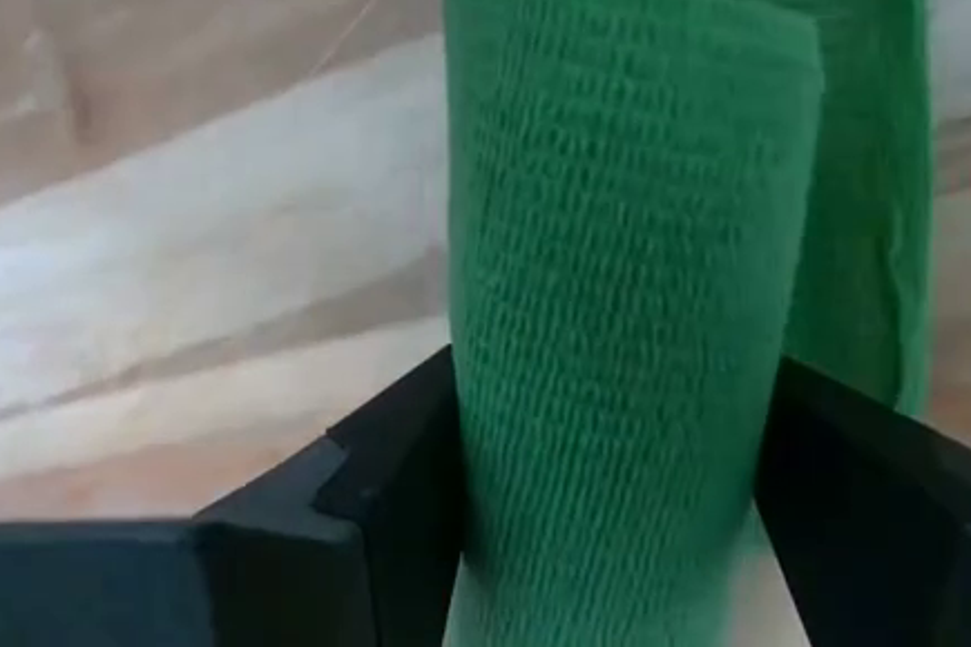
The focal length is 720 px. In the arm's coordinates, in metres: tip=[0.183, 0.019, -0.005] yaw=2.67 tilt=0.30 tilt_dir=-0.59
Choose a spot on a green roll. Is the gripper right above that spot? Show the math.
Green roll: pixel (688, 54)
Going straight down, the gripper lands at: (614, 371)
Offset right in the picture ≈ 0.010 m
Offset up in the picture ≈ 0.048 m
Picture right, in the arm's axes = (cos(yaw), sin(yaw)) = (cos(2.67), sin(2.67)) = (-0.891, 0.454)
Picture up, in the arm's axes = (-sin(yaw), cos(yaw)) = (-0.454, -0.891)
Move = offset right × picture right + offset up × picture up = 0.010 × (-0.891, 0.454) + 0.048 × (-0.454, -0.891) = (-0.031, -0.038) m
Target = tip + move = (0.183, 0.019) + (-0.031, -0.038) = (0.152, -0.019) m
Distance to move = √((-0.031)² + (-0.038)²) = 0.049 m
Lined up (within 0.02 m)? 0.049 ≥ 0.02, so no
